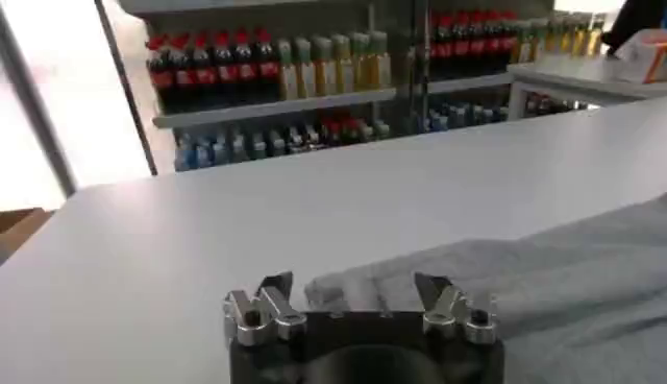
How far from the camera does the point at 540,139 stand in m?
0.556

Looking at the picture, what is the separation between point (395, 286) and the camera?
0.276 meters

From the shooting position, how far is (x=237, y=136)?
140.2 centimetres

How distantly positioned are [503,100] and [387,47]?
0.686 meters

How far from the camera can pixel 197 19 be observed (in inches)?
54.27

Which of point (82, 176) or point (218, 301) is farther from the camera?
point (82, 176)

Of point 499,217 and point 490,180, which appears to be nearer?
point 499,217

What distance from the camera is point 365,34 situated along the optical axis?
1303 millimetres

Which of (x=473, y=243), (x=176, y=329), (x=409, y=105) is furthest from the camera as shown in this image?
(x=409, y=105)

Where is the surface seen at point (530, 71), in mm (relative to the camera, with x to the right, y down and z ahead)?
(658, -418, 1143)

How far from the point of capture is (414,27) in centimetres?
115.0

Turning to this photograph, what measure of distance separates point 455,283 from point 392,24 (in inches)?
48.70

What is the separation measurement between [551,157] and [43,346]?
0.605m

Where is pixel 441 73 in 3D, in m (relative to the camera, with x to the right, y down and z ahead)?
(0.435, -0.500, 1.398)

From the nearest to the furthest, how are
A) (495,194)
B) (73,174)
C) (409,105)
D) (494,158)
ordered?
(495,194) → (494,158) → (409,105) → (73,174)

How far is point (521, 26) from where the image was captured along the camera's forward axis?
1387 millimetres

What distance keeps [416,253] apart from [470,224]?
0.080 metres

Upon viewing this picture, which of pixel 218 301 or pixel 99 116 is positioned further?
pixel 99 116

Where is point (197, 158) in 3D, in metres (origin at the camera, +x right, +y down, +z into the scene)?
(-0.520, -0.145, 1.300)

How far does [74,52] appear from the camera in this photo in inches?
62.42

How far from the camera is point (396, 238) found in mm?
341

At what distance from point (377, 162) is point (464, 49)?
1.091m

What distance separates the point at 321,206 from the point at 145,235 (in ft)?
0.653
